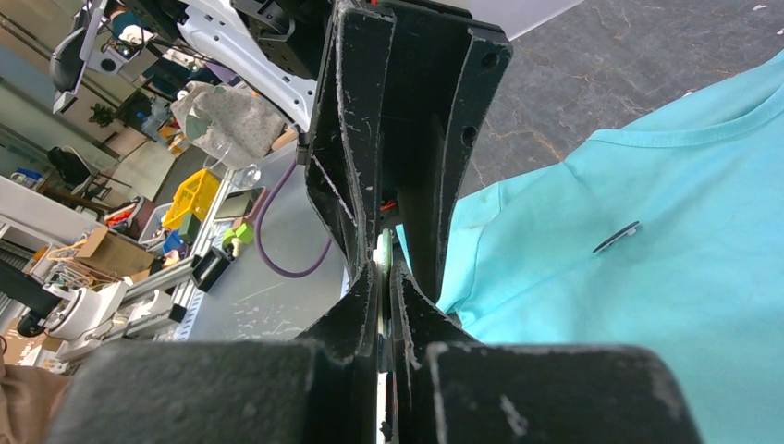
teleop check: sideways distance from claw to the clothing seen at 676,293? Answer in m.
Right: 0.218 metres
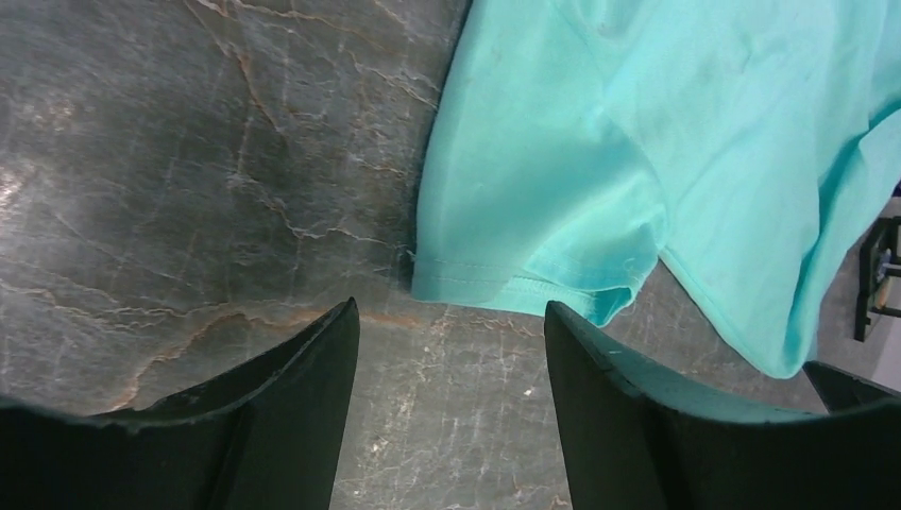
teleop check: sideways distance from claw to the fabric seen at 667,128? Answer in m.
Right: 0.120 metres
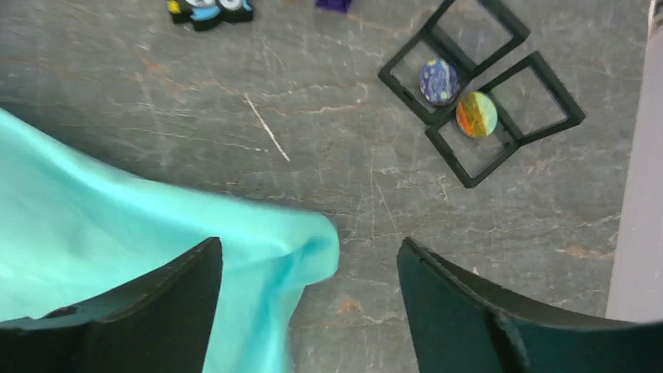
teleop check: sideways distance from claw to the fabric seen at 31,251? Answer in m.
Left: 0.208 metres
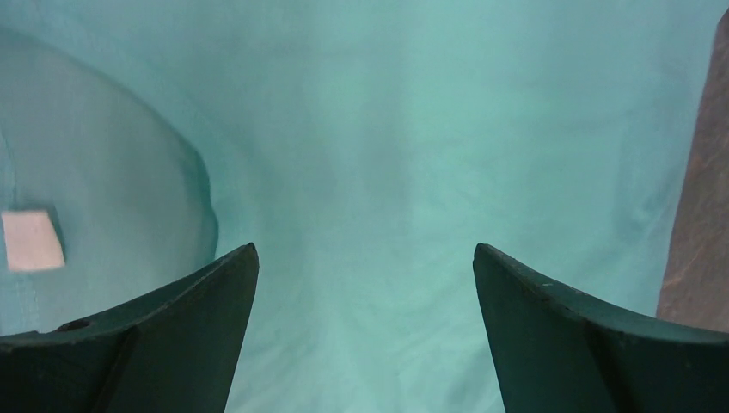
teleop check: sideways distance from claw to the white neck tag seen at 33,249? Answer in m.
Left: 0.137 metres
